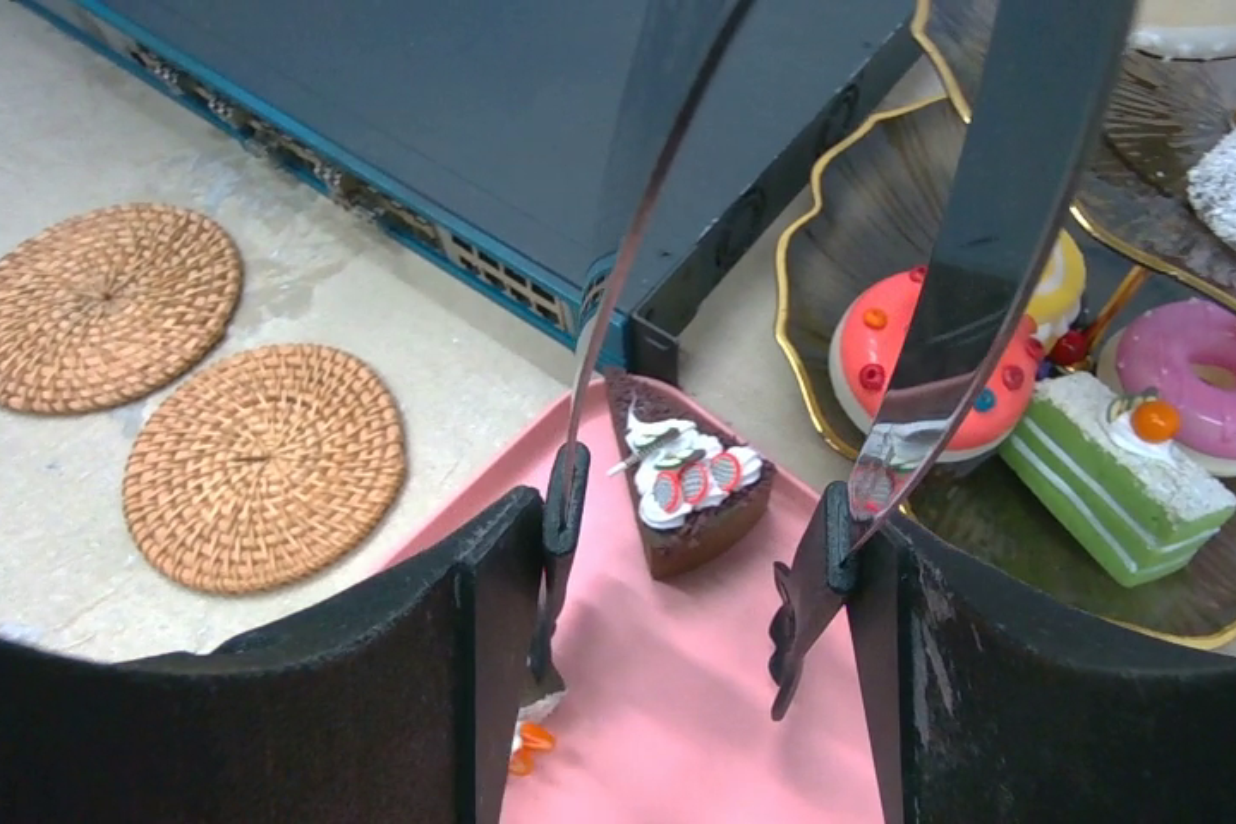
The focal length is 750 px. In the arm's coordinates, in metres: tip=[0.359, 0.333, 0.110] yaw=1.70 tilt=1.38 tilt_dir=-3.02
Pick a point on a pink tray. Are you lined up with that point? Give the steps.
Pink tray: pixel (696, 687)
Spot straight below the gripper: (688, 625)
Offset right in the image ~ 0.003 m
Offset up in the image ~ -0.019 m
Image right, in the arm's axes = (cos(yaw), sin(yaw)) = (cos(1.70), sin(1.70)) = (-0.129, 0.992)
Image up, in the arm's axes = (-sin(yaw), cos(yaw)) = (-0.992, -0.129)
Move = offset right * image right + offset up * image up = 0.003 * (-0.129, 0.992) + (-0.019) * (-0.992, -0.129) = (0.018, 0.005) m
Target = tip + move = (0.359, 0.333) + (0.018, 0.005) = (0.377, 0.338) m
Distance to move = sqrt(0.018**2 + 0.005**2) = 0.019 m
Lined up (within 0.02 m)? 0.019 < 0.02, so yes
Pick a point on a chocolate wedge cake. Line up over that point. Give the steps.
Chocolate wedge cake: pixel (687, 490)
Spot straight below the gripper: (688, 625)
Offset right in the image ~ -0.001 m
Offset up in the image ~ 0.033 m
Image right, in the arm's axes = (cos(yaw), sin(yaw)) = (cos(1.70), sin(1.70)) = (-0.129, 0.992)
Image up, in the arm's axes = (-sin(yaw), cos(yaw)) = (-0.992, -0.129)
Move = offset right * image right + offset up * image up = -0.001 * (-0.129, 0.992) + 0.033 * (-0.992, -0.129) = (-0.033, -0.005) m
Target = tip + move = (0.359, 0.333) + (-0.033, -0.005) = (0.326, 0.328) m
Distance to move = sqrt((-0.033)**2 + (-0.005)**2) = 0.033 m
Already lined up (within 0.02 m)? 0.033 >= 0.02, so no
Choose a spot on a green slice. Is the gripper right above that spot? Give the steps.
Green slice: pixel (1116, 481)
Spot straight below the gripper: (688, 625)
Offset right in the image ~ 0.129 m
Offset up in the image ~ 0.033 m
Image right, in the arm's axes = (cos(yaw), sin(yaw)) = (cos(1.70), sin(1.70)) = (-0.129, 0.992)
Image up, in the arm's axes = (-sin(yaw), cos(yaw)) = (-0.992, -0.129)
Move = offset right * image right + offset up * image up = 0.129 * (-0.129, 0.992) + 0.033 * (-0.992, -0.129) = (-0.049, 0.124) m
Target = tip + move = (0.359, 0.333) + (-0.049, 0.124) = (0.310, 0.457) m
Distance to move = sqrt((-0.049)**2 + 0.124**2) = 0.133 m
Lined up (within 0.02 m)? 0.133 >= 0.02, so no
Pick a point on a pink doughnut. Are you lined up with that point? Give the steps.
Pink doughnut: pixel (1219, 378)
Spot straight below the gripper: (688, 625)
Offset right in the image ~ 0.186 m
Offset up in the image ~ 0.078 m
Image right, in the arm's axes = (cos(yaw), sin(yaw)) = (cos(1.70), sin(1.70)) = (-0.129, 0.992)
Image up, in the arm's axes = (-sin(yaw), cos(yaw)) = (-0.992, -0.129)
Move = offset right * image right + offset up * image up = 0.186 * (-0.129, 0.992) + 0.078 * (-0.992, -0.129) = (-0.101, 0.174) m
Target = tip + move = (0.359, 0.333) + (-0.101, 0.174) = (0.258, 0.507) m
Distance to move = sqrt((-0.101)**2 + 0.174**2) = 0.201 m
Lined up (within 0.02 m)? 0.201 >= 0.02, so no
